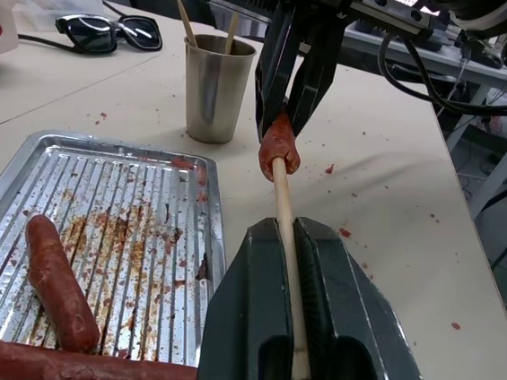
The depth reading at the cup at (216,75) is 30.9 cm.
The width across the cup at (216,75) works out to 5.6 cm.
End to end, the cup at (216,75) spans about 10.3 cm.
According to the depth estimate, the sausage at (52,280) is 17.5 cm from the camera.
